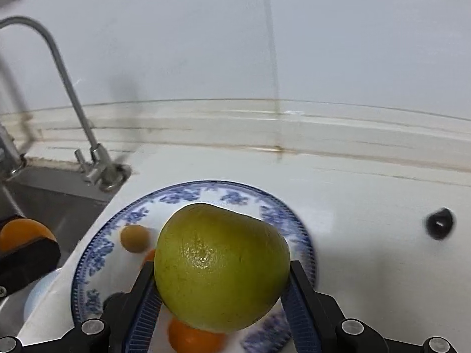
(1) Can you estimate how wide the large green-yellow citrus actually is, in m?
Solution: 0.046 meters
